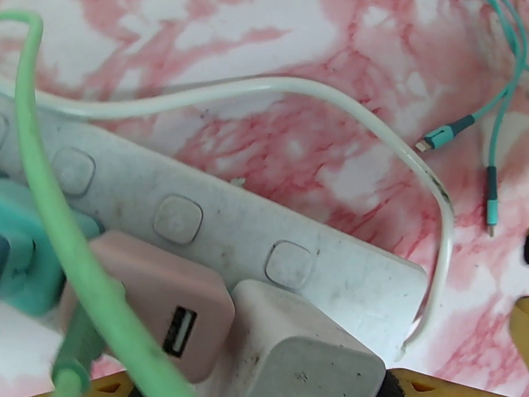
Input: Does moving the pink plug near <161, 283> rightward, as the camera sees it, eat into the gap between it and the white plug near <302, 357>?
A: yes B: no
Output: A
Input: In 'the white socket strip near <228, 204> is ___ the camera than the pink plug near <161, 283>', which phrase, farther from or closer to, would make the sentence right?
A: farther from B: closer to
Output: A
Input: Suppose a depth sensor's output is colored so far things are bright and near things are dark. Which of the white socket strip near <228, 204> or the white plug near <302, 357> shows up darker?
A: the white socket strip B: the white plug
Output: B
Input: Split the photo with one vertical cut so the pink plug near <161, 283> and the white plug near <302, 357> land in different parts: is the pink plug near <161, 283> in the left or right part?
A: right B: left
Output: B
